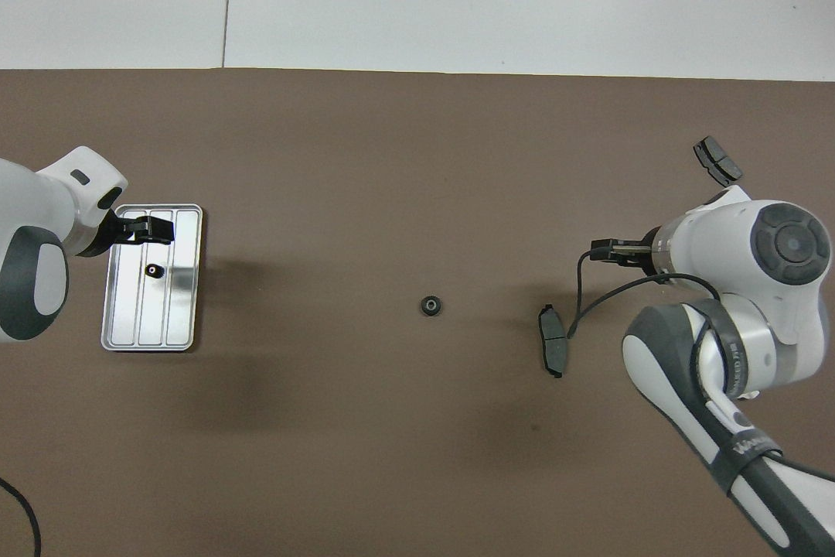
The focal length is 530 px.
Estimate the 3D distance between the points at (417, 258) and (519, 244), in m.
0.17
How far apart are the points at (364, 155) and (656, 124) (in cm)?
51.0
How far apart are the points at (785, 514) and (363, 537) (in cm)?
61.9
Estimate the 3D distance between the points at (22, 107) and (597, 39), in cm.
101.7
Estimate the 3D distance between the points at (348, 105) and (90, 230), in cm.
46.9
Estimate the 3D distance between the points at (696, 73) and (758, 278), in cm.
62.2
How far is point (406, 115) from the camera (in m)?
0.92
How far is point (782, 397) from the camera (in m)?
0.86
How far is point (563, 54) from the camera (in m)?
0.94
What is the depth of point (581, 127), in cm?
92.3
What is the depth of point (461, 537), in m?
0.82
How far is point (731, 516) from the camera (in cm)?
83.0
